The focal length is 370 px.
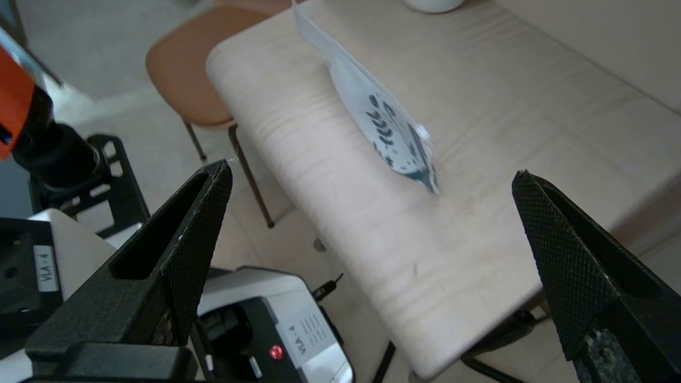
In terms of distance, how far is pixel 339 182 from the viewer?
14.51 inches

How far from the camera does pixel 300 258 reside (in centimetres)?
117.7

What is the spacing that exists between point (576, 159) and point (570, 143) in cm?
1.9

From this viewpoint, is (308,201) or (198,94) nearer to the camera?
(308,201)

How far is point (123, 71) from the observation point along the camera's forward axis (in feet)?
5.874

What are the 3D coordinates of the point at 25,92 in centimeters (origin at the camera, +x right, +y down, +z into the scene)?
(-40.5, -12.8, 47.4)

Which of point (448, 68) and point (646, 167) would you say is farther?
point (448, 68)

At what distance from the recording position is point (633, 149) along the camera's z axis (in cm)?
35.2

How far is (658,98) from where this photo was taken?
0.378 m

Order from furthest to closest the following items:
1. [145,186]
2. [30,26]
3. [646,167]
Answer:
[30,26] > [145,186] > [646,167]

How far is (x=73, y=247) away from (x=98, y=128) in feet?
5.202

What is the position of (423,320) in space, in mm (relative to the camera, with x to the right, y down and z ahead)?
(65, 100, 288)

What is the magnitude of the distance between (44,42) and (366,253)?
253.3 cm

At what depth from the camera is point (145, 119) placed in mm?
1598

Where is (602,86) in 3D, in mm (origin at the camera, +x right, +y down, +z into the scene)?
(286, -114, 396)

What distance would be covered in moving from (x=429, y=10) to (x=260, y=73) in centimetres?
23.7

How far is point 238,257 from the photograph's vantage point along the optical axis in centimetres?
121.1

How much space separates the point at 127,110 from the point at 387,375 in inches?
59.91

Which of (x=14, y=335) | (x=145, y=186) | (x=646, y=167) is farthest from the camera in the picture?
(x=145, y=186)

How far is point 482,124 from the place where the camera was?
0.387m

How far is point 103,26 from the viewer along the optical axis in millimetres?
2024

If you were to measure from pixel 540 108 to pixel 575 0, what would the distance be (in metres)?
0.131

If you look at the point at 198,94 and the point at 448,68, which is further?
the point at 198,94
